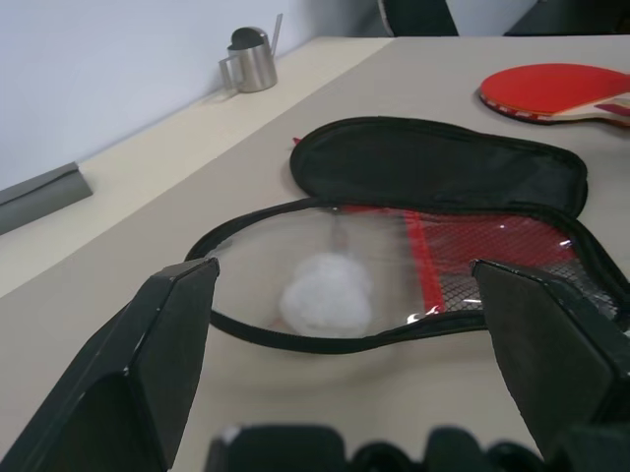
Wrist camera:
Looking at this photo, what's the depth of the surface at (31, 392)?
Somewhere near 25.2 cm.
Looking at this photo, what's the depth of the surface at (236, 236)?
Somewhere near 33.6 cm.
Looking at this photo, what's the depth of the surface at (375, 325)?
Somewhere near 22.7 cm.
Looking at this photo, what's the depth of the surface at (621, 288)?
Somewhere near 22.4 cm.
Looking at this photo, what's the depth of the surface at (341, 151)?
Somewhere near 42.0 cm.
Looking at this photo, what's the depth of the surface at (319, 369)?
Somewhere near 23.2 cm.
